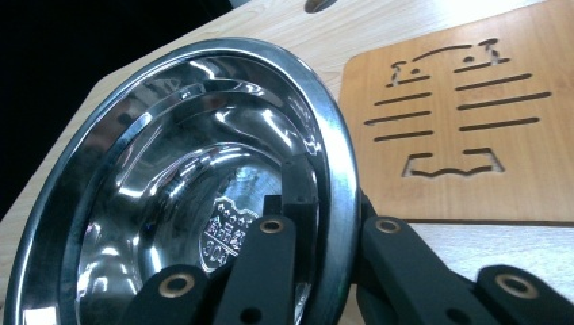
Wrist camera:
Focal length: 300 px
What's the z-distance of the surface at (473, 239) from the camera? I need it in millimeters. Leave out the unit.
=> 135
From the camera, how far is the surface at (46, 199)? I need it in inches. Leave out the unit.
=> 6.5
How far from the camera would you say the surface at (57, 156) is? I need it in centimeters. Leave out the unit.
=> 51.3
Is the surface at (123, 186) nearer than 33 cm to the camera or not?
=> yes
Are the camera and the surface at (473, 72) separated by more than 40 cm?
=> no
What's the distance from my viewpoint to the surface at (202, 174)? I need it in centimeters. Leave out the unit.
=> 18.8
